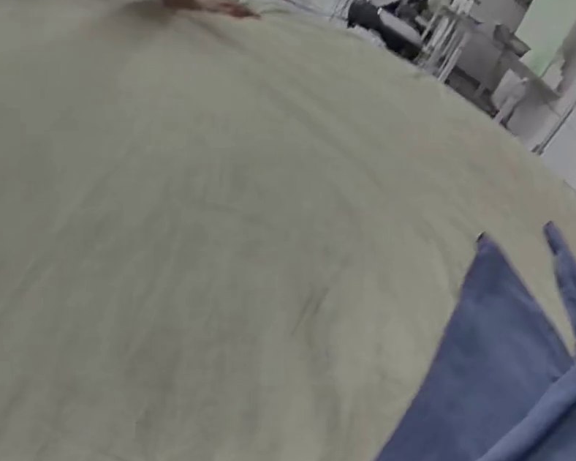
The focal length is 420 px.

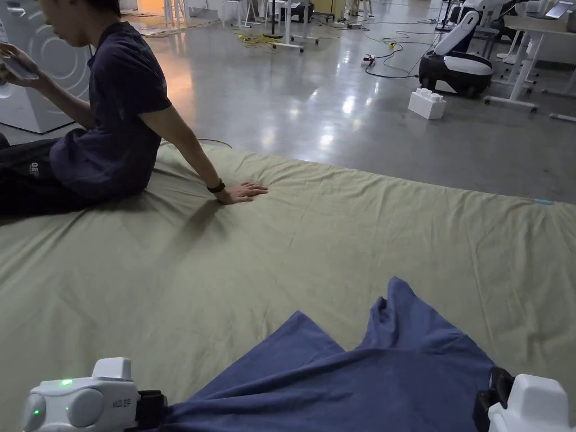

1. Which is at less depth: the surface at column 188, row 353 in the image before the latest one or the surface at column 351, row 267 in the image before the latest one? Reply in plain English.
The surface at column 188, row 353 in the image before the latest one is closer to the camera.
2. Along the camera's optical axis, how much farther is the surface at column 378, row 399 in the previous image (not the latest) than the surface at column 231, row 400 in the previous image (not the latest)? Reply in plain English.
Close to 1.3 inches.
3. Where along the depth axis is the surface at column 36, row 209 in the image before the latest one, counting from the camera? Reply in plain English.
It's 6.3 inches away.
